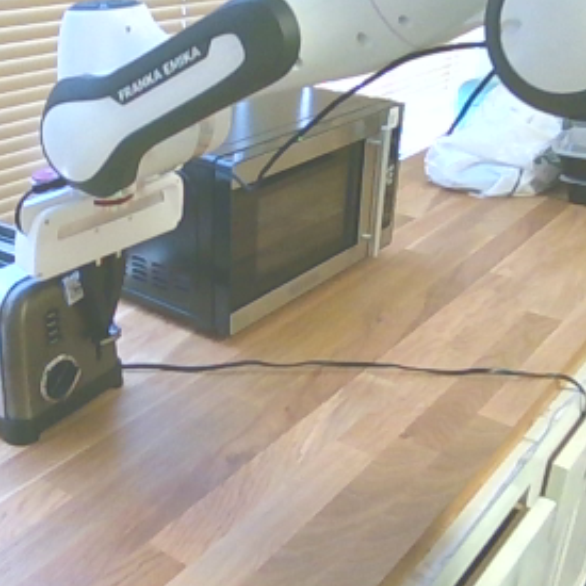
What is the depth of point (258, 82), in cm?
59.0
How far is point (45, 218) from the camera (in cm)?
82.1
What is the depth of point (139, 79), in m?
0.634
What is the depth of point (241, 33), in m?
0.577
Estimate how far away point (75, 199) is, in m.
0.843
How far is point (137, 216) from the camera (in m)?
0.908
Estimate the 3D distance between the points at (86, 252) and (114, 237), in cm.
3.7
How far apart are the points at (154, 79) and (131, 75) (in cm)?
2.2
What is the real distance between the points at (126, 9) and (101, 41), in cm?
3.6
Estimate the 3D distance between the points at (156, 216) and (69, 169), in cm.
24.1
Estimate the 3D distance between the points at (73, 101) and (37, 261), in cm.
20.6
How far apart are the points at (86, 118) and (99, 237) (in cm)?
22.4
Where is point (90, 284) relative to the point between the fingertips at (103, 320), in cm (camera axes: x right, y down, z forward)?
-0.9, -3.9, -4.5
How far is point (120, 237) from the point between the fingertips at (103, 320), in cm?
11.2
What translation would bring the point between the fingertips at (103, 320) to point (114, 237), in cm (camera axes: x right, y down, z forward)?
1.9, -8.6, -7.3
